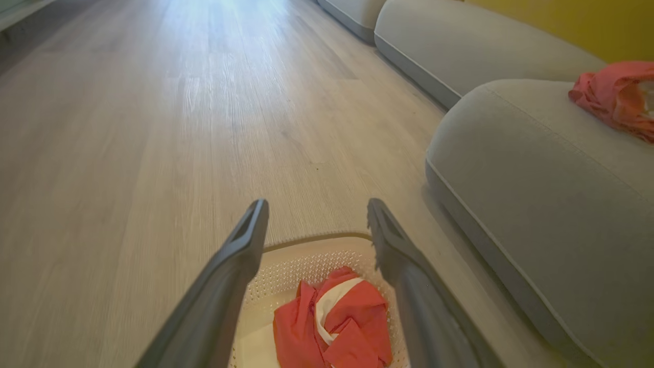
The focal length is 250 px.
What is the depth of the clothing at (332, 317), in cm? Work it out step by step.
Real size ≈ 18.4 cm
Edge pixels: (274, 317), (386, 317)
Apparent size = 386 - 274 = 112 px
Depth = focal length × real size / apparent size = 250 × 18.4 / 112 = 41.1 cm
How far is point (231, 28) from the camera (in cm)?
164.0
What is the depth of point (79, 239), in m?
0.520
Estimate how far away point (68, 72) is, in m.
0.990
